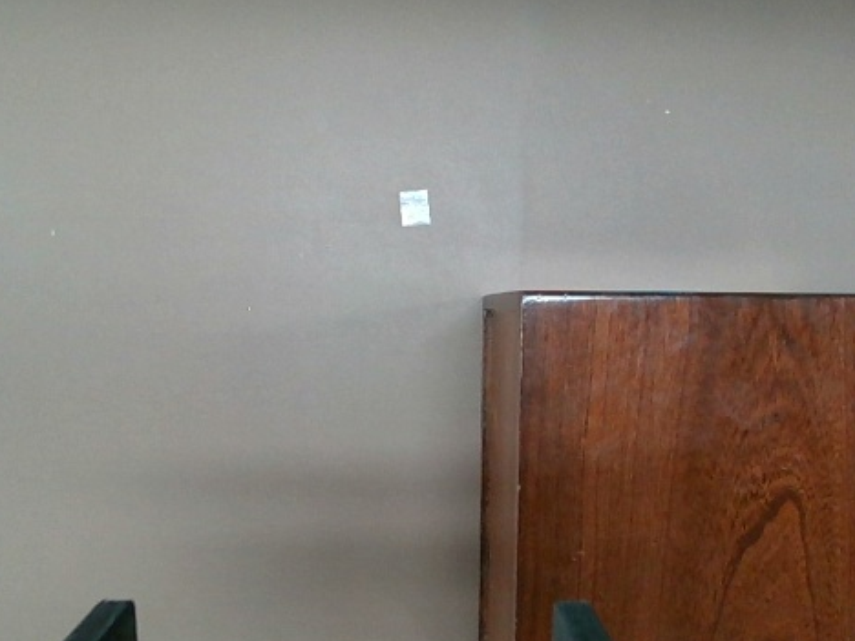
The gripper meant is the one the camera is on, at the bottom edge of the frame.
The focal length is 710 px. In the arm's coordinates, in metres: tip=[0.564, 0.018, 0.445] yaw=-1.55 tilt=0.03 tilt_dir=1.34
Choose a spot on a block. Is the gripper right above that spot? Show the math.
Block: at (726, 470)
Where the gripper would land: (393, 380)
Offset right in the image ≈ 0.196 m
Offset up in the image ≈ -0.029 m
Image right, in the arm's axes = (cos(yaw), sin(yaw)) = (cos(-1.55), sin(-1.55)) = (0.021, -1.000)
Image up, in the arm's axes = (-sin(yaw), cos(yaw)) = (1.000, 0.021)
Move = offset right * image right + offset up * image up = 0.196 * (0.021, -1.000) + (-0.029) * (1.000, 0.021) = (-0.025, -0.197) m
Goal = tip + move = (0.564, 0.018) + (-0.025, -0.197) = (0.539, -0.179) m
Distance to move = sqrt((-0.025)^2 + (-0.197)^2) = 0.199 m
Lined up (within 0.02 m)? 0.199 >= 0.02, so no
